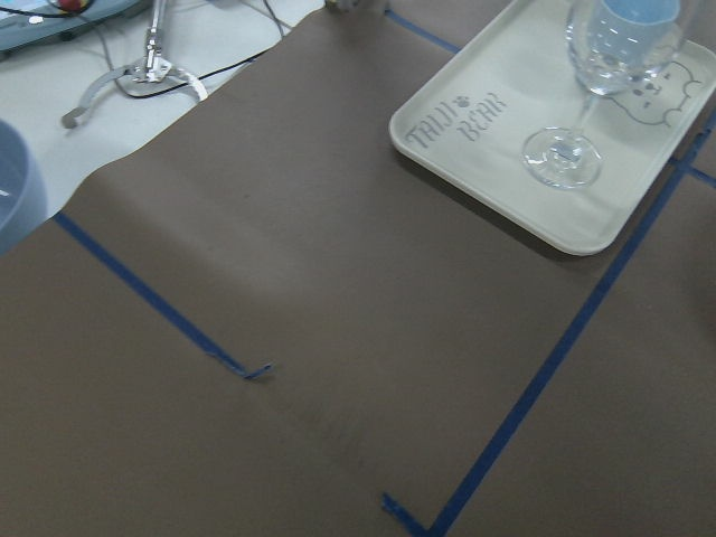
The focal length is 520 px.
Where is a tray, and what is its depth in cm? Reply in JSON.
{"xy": [508, 86], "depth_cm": 53.5}
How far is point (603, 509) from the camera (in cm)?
35.7
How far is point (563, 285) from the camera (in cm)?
43.4
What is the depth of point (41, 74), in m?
0.771
